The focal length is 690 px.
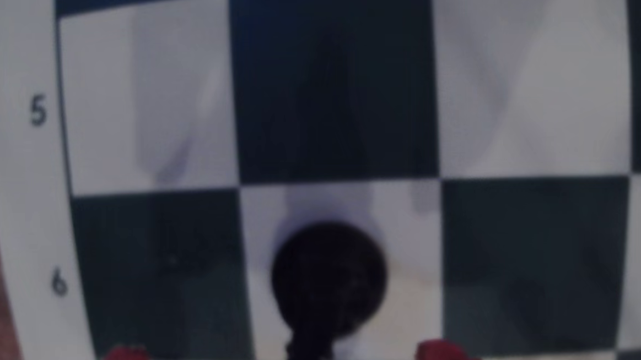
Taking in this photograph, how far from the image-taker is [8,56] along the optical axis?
4.96 inches

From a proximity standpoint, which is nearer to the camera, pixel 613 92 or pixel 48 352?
pixel 613 92

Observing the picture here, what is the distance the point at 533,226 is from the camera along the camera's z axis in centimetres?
12.1

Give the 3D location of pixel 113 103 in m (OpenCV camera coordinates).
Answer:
(-0.040, -0.015, 0.125)

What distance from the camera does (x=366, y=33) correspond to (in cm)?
11.8

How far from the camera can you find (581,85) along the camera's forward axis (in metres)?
0.115

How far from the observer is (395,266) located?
0.412ft

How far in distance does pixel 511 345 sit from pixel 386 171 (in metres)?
0.043

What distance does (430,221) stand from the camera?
0.123 meters

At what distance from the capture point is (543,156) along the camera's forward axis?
119mm

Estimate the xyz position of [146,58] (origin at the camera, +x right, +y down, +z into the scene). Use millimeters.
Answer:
(-33, -23, 123)

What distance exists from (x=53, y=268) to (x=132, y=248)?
0.067 feet

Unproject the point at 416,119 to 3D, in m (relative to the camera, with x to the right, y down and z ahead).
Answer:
(0.017, -0.011, 0.120)

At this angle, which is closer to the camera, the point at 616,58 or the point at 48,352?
the point at 616,58

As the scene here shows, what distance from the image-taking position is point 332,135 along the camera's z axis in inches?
4.81

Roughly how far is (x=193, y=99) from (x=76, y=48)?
0.027m

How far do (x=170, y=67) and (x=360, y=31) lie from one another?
0.117 ft

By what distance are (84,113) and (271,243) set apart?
0.046 m

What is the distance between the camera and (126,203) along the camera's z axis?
0.129 metres

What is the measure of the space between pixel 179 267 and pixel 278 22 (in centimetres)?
5.1
